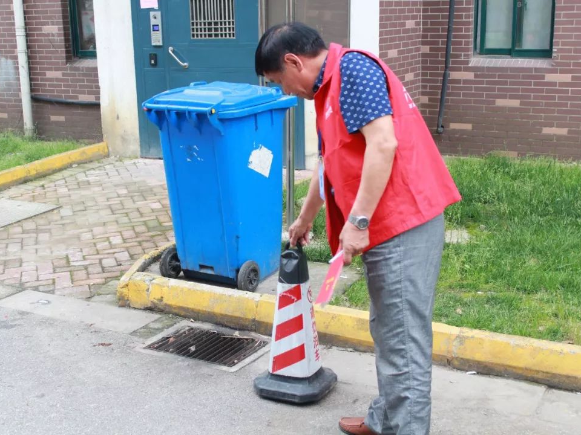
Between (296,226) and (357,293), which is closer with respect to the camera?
(296,226)

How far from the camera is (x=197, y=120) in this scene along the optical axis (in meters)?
4.84

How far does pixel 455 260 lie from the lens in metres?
5.42

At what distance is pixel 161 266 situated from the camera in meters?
5.41

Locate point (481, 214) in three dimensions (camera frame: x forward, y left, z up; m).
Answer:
(6.47, -1.59, 0.02)

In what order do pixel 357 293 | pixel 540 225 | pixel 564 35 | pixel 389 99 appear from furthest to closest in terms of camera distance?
pixel 564 35
pixel 540 225
pixel 357 293
pixel 389 99

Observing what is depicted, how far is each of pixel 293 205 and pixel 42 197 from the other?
10.3 feet

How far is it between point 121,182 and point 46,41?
9.85 feet

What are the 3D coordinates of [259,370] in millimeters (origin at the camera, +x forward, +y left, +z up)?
(4343, 171, -857)

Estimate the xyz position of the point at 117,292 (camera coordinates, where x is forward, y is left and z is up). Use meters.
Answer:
(5.30, 1.18, -0.51)

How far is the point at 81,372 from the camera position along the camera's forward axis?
4323 millimetres

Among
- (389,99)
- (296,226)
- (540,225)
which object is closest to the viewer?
(389,99)

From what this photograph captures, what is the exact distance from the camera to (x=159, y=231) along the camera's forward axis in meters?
6.74

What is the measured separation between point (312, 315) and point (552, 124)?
18.8 feet

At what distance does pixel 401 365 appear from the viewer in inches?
123

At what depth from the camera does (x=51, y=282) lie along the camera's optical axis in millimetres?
5705

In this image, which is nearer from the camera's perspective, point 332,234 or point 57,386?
point 332,234

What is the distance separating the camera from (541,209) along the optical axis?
636cm

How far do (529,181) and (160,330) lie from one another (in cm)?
395

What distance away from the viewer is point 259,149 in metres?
5.09

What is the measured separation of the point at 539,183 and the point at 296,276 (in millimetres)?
4016

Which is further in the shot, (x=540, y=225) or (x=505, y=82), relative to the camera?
(x=505, y=82)

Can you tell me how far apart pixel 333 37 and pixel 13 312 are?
4.55 meters
